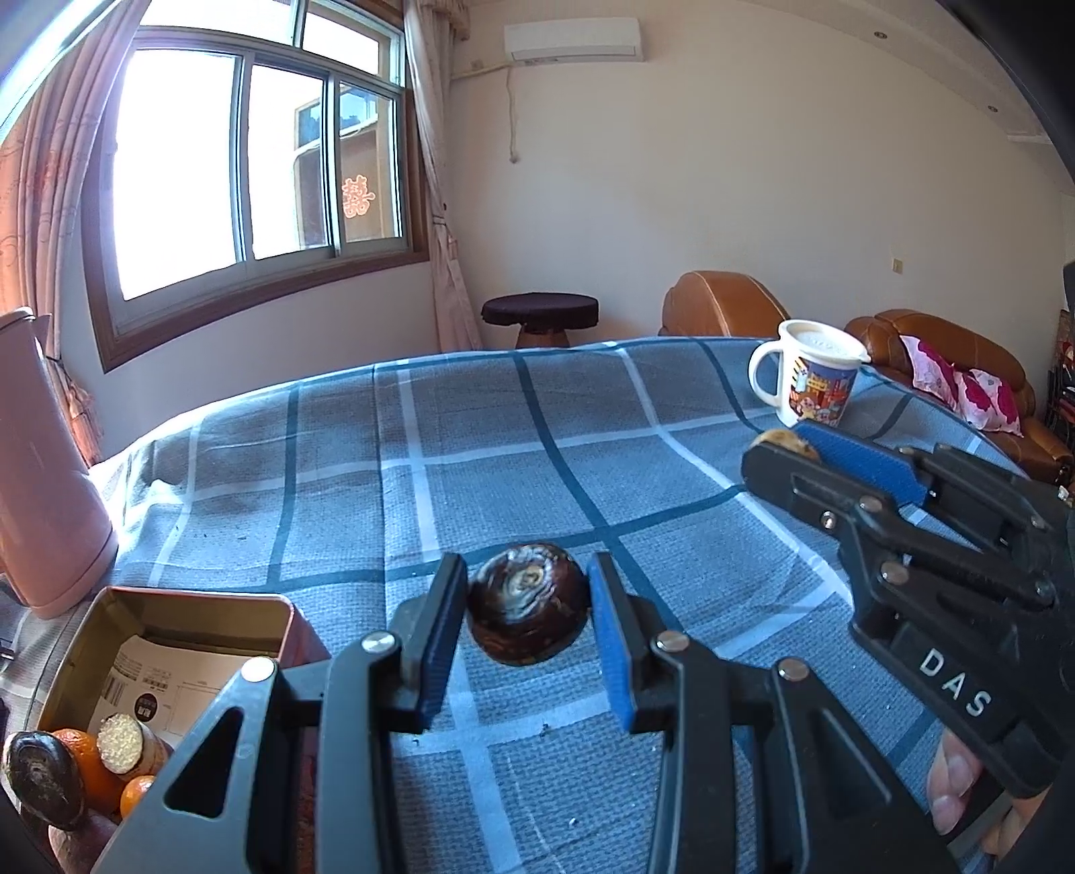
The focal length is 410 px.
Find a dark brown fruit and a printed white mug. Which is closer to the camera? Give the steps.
Dark brown fruit: pixel (528, 602), depth ≈ 11.1 cm
Printed white mug: pixel (823, 359), depth ≈ 29.5 cm
Comparison: 11.1 < 29.5
Closer to the camera: dark brown fruit
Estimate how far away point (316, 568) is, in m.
0.219
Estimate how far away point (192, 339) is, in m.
0.842
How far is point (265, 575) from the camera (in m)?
0.213
